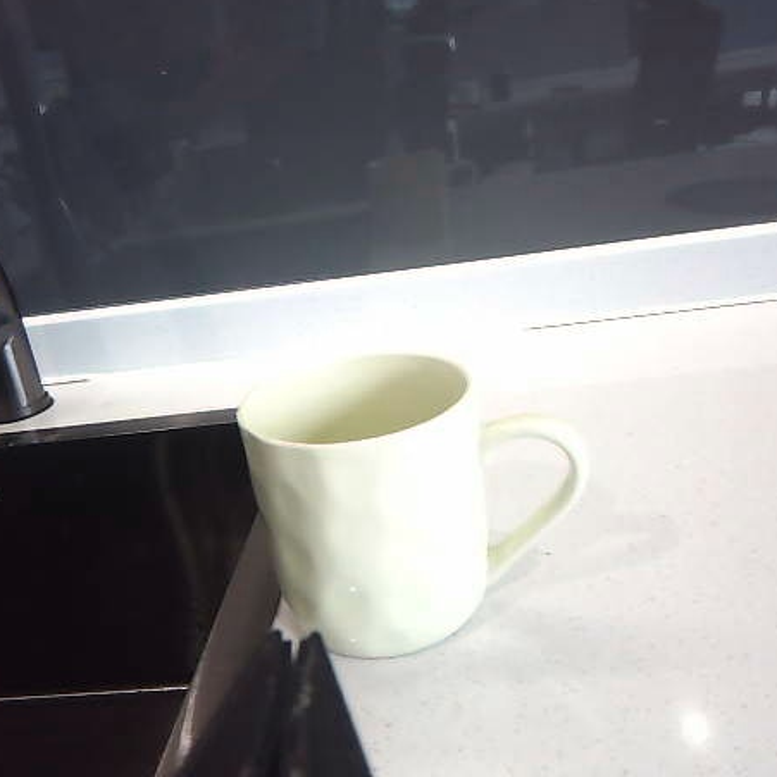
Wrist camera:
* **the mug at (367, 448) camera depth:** 251 mm
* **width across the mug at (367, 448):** 115 mm
